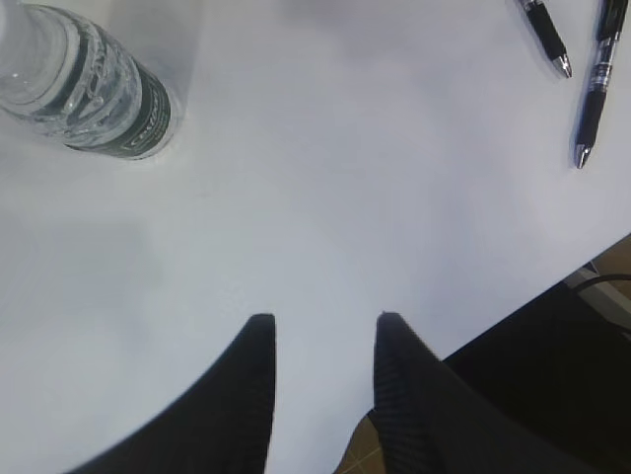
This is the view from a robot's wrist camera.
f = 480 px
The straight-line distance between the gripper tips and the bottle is 169 mm.
